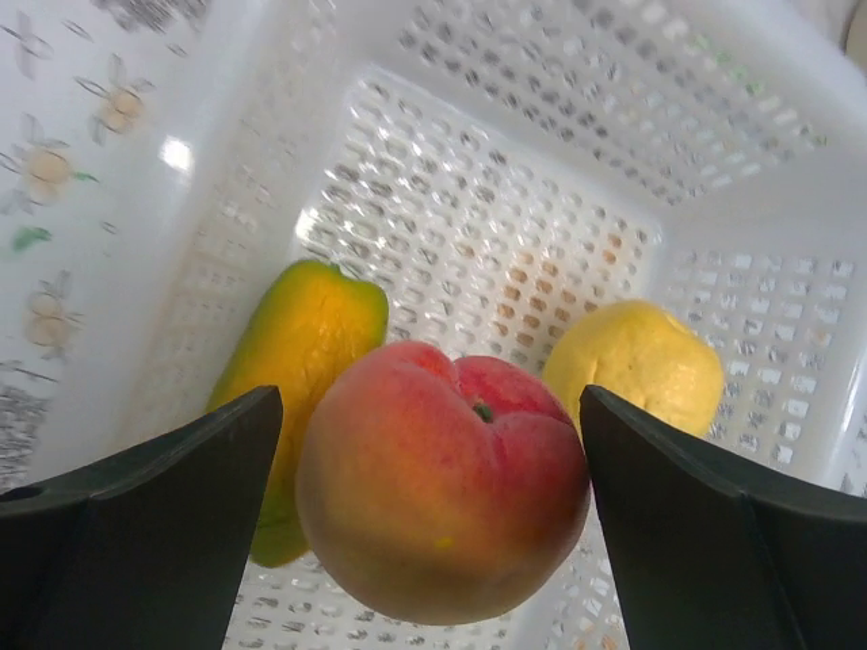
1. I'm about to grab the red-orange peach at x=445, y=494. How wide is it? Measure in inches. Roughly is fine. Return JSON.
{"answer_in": 3}
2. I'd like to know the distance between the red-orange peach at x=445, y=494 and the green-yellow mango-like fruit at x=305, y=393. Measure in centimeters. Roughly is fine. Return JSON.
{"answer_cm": 8}
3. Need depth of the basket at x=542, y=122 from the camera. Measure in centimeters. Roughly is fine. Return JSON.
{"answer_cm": 24}
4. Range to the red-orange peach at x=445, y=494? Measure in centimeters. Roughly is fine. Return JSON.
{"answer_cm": 12}
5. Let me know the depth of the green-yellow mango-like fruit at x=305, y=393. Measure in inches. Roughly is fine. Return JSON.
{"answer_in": 7}
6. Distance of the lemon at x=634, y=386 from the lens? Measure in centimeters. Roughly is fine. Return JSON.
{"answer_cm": 21}
